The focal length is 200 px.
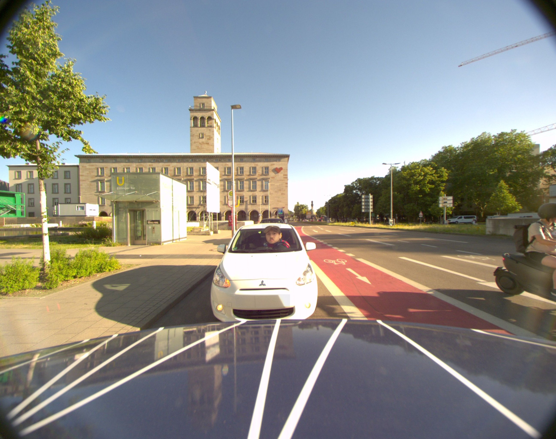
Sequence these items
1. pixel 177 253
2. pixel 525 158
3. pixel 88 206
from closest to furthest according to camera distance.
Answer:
pixel 177 253 → pixel 88 206 → pixel 525 158

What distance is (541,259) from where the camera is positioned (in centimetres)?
306

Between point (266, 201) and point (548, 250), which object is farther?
point (266, 201)

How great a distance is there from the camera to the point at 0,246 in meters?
10.8

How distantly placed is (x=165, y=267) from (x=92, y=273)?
181cm

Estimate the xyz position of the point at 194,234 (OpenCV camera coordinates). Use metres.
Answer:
(-8.08, 1.22, 18.61)

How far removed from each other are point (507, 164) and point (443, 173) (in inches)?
739

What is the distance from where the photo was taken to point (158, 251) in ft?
32.0

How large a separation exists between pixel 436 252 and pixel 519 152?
240 feet

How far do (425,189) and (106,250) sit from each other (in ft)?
203

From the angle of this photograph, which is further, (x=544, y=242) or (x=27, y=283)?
(x=27, y=283)

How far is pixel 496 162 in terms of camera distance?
173 feet

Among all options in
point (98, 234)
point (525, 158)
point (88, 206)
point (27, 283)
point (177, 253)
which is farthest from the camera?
point (525, 158)

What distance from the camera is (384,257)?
7974mm

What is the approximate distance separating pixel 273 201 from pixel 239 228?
95.3 feet

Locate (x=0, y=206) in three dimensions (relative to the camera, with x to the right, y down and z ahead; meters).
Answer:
(-63.33, -3.37, 44.43)

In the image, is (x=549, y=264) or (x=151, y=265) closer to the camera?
(x=549, y=264)

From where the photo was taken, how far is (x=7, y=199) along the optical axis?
4554cm

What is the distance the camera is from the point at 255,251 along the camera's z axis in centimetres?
471

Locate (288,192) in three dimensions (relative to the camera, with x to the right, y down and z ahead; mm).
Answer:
(2830, -8507, 56312)

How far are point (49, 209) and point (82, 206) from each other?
23.9 meters

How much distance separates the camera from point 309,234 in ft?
66.3

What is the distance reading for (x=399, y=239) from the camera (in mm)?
13650
